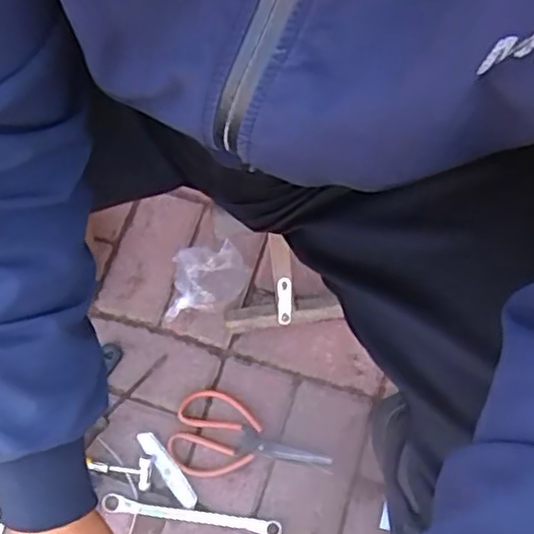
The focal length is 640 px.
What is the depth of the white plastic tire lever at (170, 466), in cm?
81.4
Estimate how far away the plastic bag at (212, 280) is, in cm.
85.8
